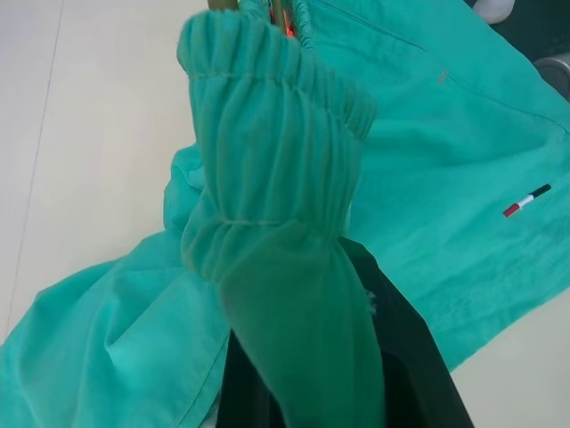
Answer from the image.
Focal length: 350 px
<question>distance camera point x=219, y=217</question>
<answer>6.2 centimetres</answer>
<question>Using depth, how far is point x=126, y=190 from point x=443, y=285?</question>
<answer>22.7 centimetres</answer>
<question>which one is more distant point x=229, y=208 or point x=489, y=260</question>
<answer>point x=489, y=260</answer>
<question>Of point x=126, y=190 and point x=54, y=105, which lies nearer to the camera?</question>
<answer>point x=126, y=190</answer>
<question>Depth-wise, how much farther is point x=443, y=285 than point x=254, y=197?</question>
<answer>13.4 centimetres</answer>
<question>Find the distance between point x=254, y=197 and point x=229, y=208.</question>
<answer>0.5 centimetres</answer>
